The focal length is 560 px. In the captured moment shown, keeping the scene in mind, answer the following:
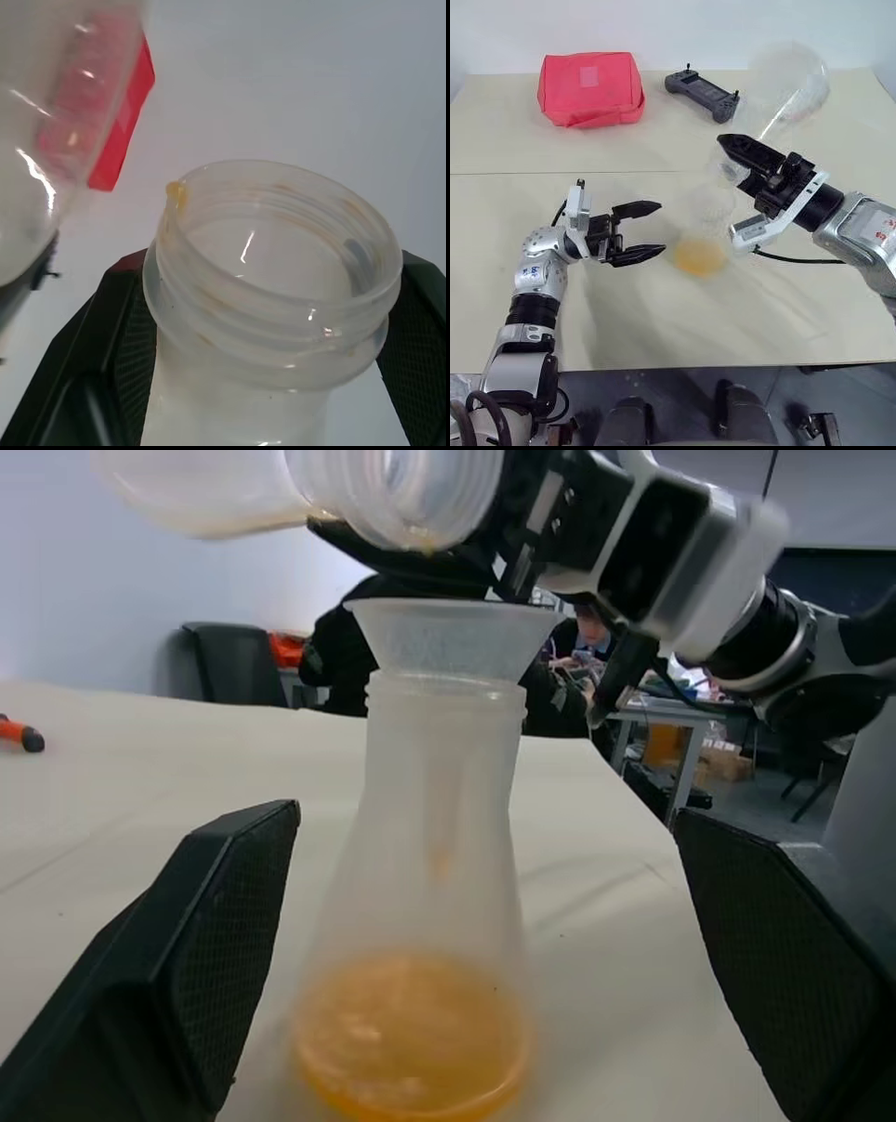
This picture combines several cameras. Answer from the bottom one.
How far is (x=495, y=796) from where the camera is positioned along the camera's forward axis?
0.152 metres

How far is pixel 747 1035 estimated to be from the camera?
0.077 m

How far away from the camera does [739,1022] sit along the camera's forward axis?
80 millimetres

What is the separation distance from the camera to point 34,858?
1.031 ft

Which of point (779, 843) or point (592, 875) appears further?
point (592, 875)

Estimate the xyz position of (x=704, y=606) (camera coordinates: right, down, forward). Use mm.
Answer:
(89, -62, 188)

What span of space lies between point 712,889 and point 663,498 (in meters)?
0.142

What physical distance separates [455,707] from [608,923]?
0.778ft

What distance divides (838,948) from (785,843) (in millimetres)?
17

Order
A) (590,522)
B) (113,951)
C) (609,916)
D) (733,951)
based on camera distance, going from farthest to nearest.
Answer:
(609,916) > (590,522) > (733,951) > (113,951)

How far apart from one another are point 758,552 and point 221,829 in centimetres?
18.6

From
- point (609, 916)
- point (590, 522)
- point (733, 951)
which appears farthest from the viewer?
point (609, 916)

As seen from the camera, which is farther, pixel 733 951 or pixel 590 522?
pixel 590 522

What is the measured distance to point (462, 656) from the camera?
134 mm

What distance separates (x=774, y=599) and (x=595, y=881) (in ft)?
0.651

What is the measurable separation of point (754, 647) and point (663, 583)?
13.1 centimetres

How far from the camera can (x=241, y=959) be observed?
0.072 metres

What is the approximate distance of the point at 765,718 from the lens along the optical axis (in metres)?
0.330

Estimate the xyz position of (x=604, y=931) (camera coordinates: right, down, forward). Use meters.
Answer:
(0.093, 0.084, 0.319)

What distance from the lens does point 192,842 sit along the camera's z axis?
74 millimetres

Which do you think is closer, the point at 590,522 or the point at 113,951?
the point at 113,951

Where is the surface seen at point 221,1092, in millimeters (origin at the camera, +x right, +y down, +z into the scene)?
(-28, 38, 68)

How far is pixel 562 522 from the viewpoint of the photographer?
17.4cm
